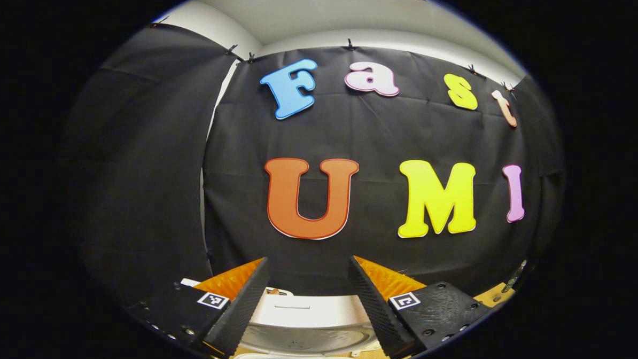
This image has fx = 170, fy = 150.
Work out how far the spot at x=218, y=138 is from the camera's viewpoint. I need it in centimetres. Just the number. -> 52.6
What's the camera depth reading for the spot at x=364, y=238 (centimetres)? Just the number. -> 41.1
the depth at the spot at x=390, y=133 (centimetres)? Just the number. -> 45.4
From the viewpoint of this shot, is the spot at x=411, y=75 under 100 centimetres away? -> yes
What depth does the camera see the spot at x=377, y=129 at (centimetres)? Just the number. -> 46.3
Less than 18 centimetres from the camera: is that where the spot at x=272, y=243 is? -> no
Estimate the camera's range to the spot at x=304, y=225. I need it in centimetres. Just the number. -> 44.1
